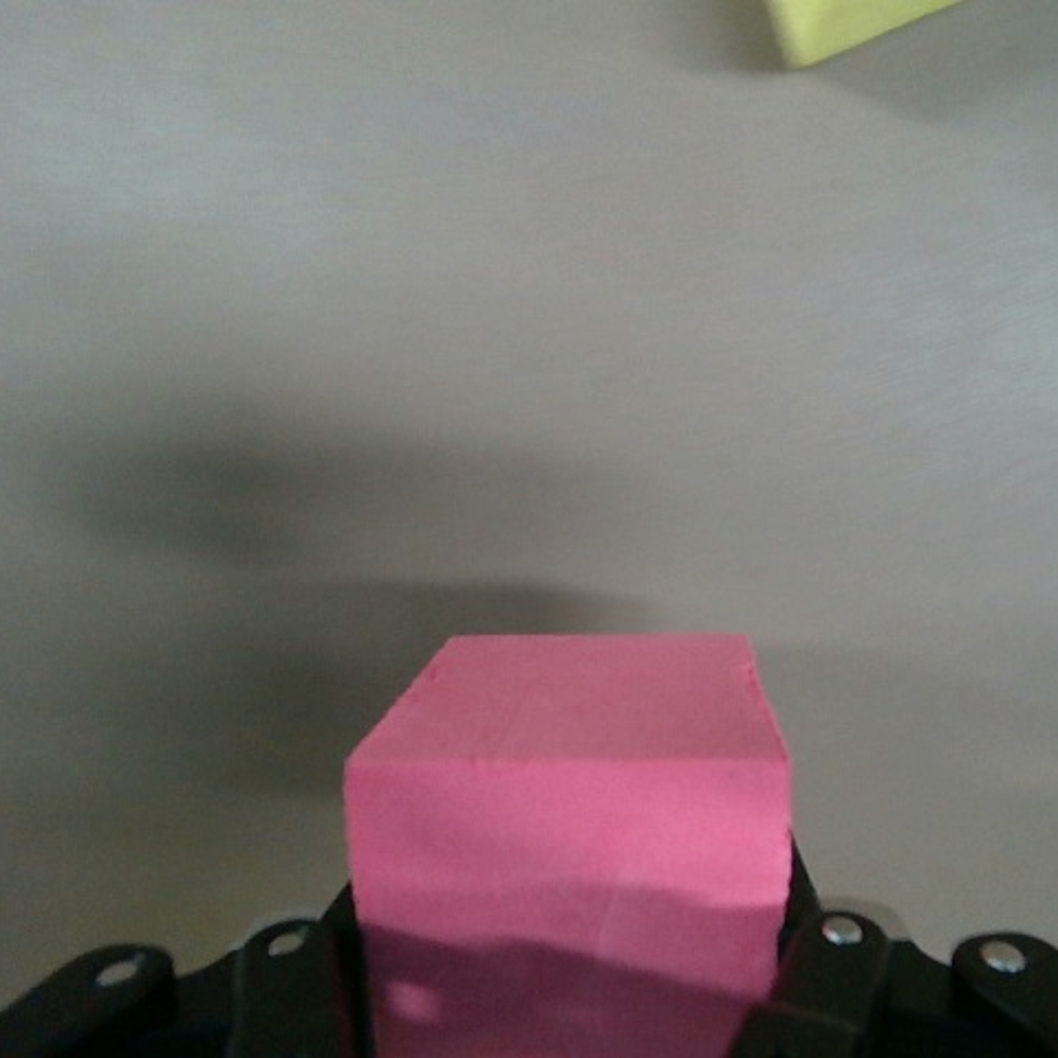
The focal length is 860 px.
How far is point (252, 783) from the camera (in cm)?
25.5
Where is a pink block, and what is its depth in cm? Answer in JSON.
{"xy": [569, 816], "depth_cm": 10.7}
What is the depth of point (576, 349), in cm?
23.3
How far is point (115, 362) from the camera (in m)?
0.236
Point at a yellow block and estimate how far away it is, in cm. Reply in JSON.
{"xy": [834, 34], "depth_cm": 20.1}
